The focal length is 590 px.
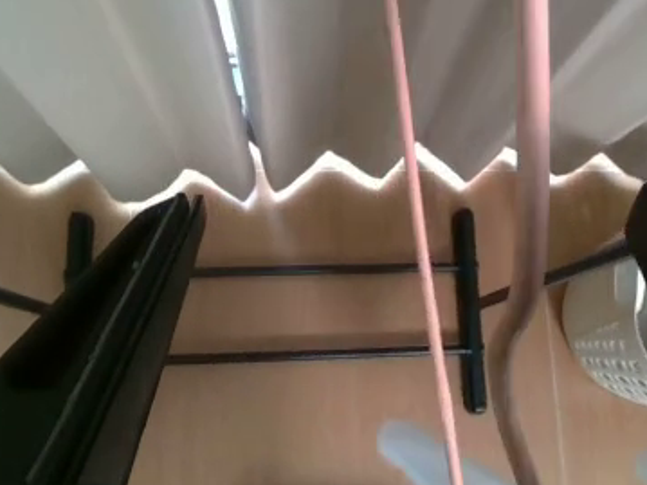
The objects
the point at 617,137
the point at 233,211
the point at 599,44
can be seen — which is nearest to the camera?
the point at 599,44

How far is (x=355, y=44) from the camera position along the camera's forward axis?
2.443 ft

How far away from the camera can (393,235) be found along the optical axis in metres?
1.202

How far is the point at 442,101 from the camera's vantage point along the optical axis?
95.6cm

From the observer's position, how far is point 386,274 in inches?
46.47

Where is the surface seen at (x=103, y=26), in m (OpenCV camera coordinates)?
(-0.243, -0.242, 0.677)

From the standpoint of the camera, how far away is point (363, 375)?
1.136 metres

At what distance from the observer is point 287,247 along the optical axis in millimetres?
1187

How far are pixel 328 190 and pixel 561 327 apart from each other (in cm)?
54.7

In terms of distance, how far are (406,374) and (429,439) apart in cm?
12.8

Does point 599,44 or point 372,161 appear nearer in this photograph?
point 599,44

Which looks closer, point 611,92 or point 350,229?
point 611,92

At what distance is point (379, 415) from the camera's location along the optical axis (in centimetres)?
111.9

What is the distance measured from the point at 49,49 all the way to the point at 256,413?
2.325 feet

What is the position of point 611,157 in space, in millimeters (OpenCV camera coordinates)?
(601, -178, 1186)

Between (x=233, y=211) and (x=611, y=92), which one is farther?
(x=233, y=211)

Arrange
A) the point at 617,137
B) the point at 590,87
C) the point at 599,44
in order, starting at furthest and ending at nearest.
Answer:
the point at 617,137 > the point at 590,87 > the point at 599,44

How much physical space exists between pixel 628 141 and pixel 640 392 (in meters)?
0.476

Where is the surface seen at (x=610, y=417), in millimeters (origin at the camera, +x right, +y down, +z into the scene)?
(568, 346, 1133)

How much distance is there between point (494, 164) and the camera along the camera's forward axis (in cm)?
123.9

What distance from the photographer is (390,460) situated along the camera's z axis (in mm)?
1100

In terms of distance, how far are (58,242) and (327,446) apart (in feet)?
2.087

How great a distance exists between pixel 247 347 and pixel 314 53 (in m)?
0.603
